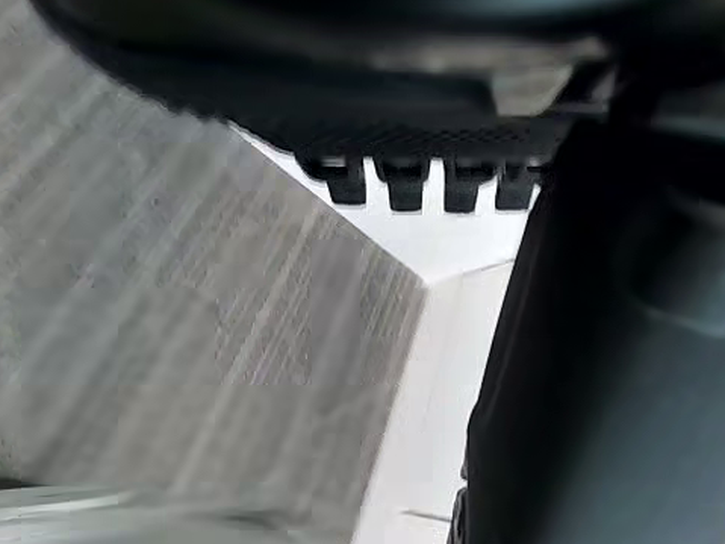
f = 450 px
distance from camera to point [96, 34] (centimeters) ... 5.6
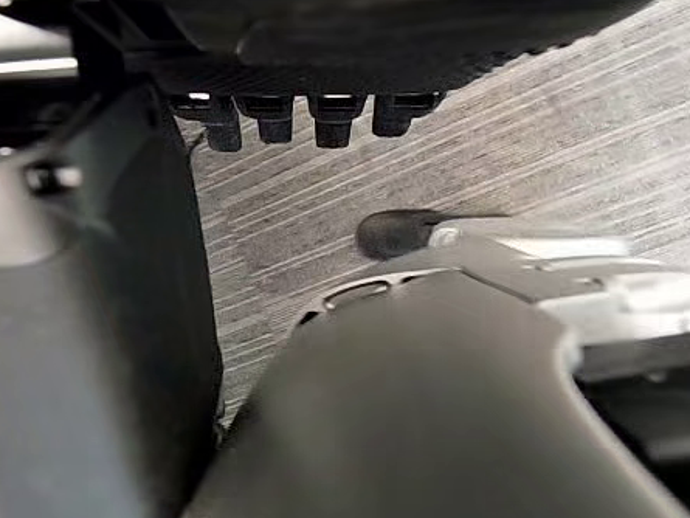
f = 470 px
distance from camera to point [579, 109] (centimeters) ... 59.8
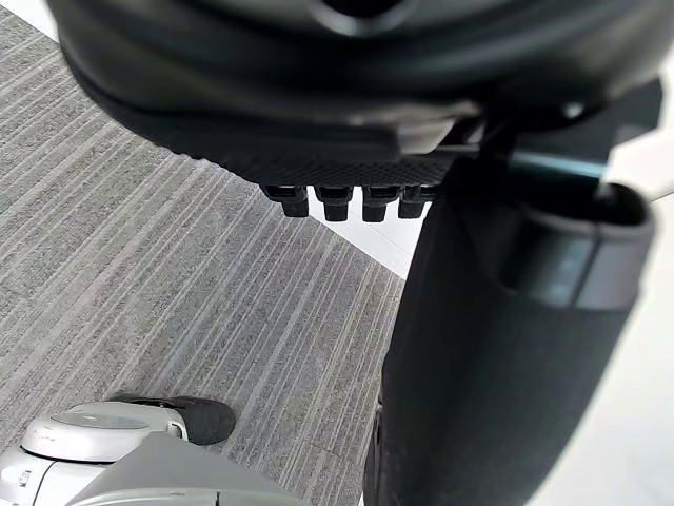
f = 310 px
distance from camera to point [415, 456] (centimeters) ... 6.0
